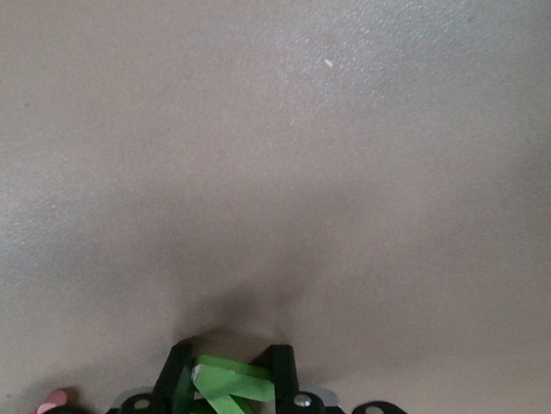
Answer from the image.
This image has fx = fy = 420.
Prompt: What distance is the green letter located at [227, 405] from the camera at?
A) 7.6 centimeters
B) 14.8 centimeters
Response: B

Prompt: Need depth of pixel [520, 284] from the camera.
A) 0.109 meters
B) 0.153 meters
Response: B

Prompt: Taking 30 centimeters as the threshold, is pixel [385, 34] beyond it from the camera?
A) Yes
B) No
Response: B

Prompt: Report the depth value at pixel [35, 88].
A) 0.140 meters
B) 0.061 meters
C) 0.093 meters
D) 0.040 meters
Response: A

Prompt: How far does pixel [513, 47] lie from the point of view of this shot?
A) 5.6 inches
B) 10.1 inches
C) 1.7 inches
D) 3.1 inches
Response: A

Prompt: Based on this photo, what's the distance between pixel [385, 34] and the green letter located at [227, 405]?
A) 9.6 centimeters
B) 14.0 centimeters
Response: B

